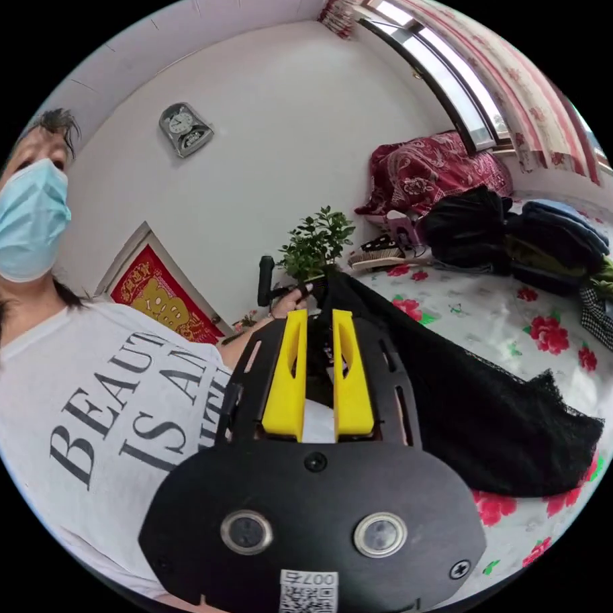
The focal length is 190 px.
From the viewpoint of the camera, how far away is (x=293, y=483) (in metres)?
0.037

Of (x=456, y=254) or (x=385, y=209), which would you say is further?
(x=385, y=209)

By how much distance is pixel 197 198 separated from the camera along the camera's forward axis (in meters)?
1.019

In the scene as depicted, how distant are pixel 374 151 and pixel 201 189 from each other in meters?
1.215

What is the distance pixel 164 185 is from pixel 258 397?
1.560 m

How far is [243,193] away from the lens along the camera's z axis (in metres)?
1.064

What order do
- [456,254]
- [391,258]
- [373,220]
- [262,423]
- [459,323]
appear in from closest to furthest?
[262,423] → [459,323] → [456,254] → [391,258] → [373,220]

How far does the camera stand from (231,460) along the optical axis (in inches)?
1.64

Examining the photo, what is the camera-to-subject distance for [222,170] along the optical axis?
0.986 metres

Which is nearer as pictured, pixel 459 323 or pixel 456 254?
pixel 459 323

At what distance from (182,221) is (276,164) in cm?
72.1

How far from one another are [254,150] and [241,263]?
77.1cm

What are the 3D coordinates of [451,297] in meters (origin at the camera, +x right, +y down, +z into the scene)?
(0.505, -0.039, 0.547)

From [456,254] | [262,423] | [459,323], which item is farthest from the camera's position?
[456,254]

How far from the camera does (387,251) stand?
37.13 inches

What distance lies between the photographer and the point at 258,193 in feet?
3.546

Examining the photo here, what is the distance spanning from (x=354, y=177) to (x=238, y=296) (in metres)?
1.159

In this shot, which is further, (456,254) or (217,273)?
(217,273)

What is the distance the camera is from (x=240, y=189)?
3.451ft

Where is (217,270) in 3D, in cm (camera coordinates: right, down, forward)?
(-60.5, -24.8, 120.9)

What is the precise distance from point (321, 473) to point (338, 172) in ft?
4.717

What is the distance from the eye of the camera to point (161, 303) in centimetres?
129.9

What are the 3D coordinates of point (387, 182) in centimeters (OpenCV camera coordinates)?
(52.1, -80.7, 102.2)
